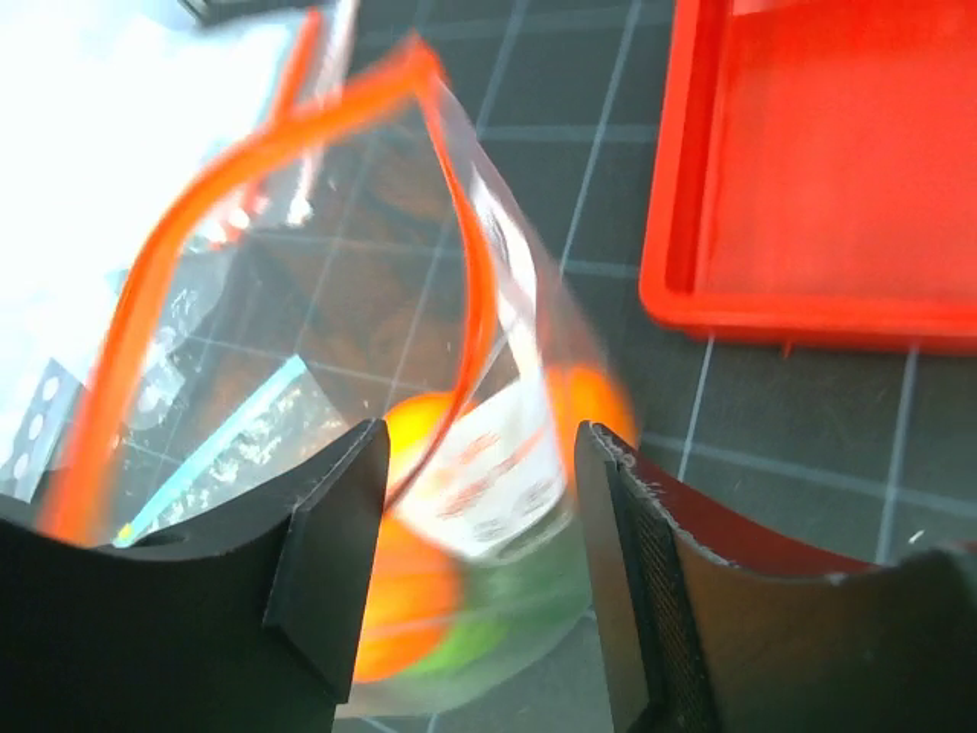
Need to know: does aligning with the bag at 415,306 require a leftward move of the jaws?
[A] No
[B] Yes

B

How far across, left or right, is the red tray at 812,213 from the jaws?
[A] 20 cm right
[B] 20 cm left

A

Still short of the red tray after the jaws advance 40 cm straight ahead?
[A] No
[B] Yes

A

